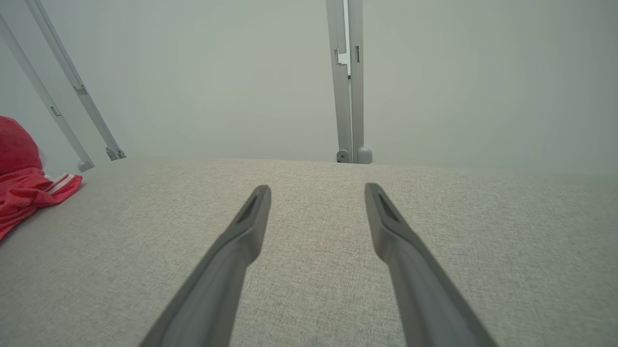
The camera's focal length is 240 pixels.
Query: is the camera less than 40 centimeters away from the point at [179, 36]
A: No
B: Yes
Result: A
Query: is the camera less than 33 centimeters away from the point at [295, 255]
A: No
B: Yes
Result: B
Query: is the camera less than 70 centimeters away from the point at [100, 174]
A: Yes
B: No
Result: A
